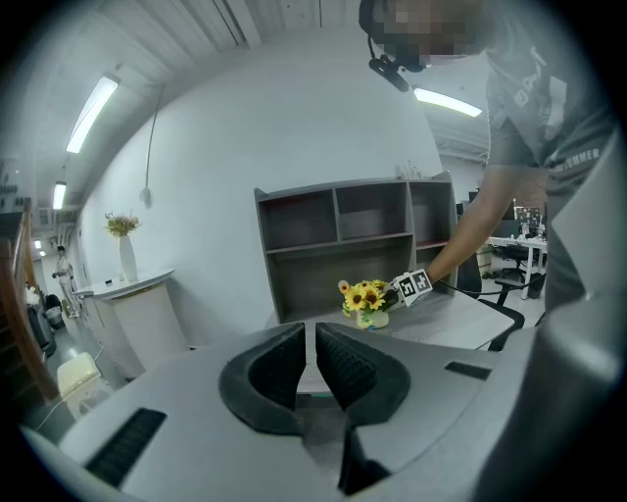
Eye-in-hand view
From the lens, the point at (240, 183) is about 69.1 cm away.
From the viewpoint of this photo, the point at (187, 171) is 68.1 cm away.
The point at (187, 274) lies at roughly 76.4 cm from the camera.
Along the camera's viewing axis, the point at (446, 211) is 59.2 cm out.
